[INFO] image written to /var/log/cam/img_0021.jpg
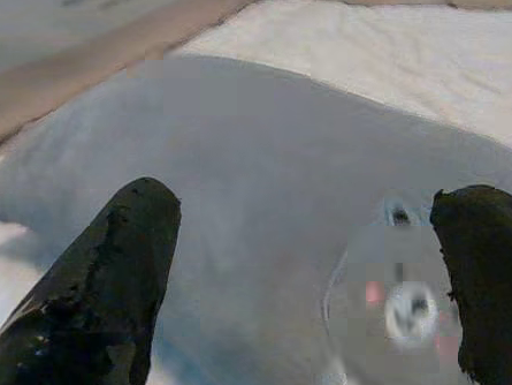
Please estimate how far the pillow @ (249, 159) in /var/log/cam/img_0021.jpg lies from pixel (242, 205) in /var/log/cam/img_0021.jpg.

Roughly 32 millimeters

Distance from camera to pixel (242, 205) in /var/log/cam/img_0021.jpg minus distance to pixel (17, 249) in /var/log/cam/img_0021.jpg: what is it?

Roughly -167 millimeters

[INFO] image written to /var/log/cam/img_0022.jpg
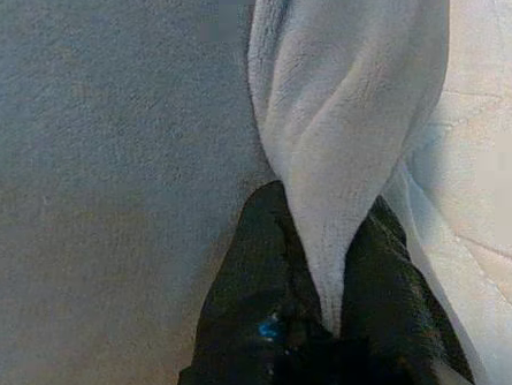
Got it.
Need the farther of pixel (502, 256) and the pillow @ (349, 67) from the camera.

Pixel (502, 256)

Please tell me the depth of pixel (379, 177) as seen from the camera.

Roughly 77 millimeters

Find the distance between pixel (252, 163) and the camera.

Roughly 92 millimeters

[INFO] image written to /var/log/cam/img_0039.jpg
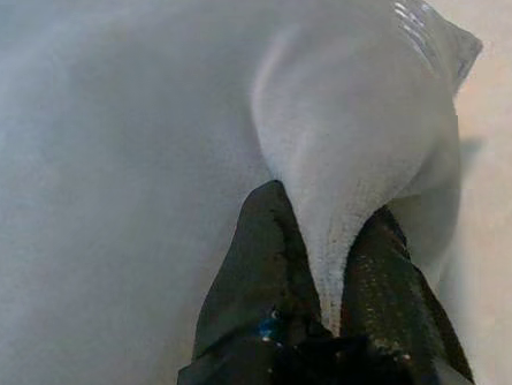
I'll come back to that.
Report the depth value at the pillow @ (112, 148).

Roughly 104 millimeters

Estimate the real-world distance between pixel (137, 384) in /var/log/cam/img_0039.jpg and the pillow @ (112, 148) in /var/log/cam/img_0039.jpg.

Roughly 49 millimeters

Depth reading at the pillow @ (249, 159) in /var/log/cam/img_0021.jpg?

Roughly 256 millimeters

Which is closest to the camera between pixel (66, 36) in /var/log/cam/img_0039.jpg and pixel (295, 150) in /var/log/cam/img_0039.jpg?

Pixel (295, 150) in /var/log/cam/img_0039.jpg

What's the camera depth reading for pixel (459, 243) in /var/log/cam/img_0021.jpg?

Roughly 91 millimeters

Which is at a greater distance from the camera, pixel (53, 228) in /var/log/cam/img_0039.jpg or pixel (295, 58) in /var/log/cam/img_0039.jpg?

Pixel (295, 58) in /var/log/cam/img_0039.jpg

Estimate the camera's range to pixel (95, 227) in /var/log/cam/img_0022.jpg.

Roughly 81 millimeters

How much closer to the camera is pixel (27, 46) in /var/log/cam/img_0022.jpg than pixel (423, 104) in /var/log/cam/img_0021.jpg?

564 millimeters

